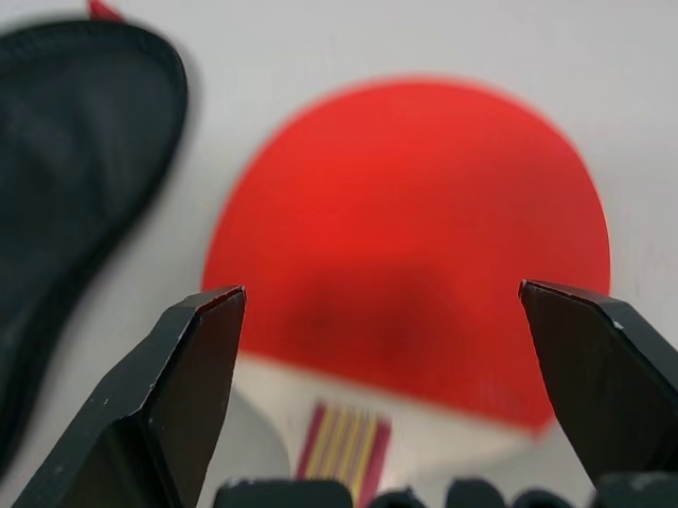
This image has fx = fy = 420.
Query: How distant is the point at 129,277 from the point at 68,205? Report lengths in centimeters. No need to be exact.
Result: 6 cm
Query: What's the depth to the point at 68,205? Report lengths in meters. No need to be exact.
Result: 0.21 m
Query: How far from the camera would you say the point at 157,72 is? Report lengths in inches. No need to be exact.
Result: 9 in
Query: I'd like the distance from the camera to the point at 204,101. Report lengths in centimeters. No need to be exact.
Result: 23 cm
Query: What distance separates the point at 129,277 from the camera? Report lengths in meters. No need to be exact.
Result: 0.19 m
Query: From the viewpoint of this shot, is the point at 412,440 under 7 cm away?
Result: No
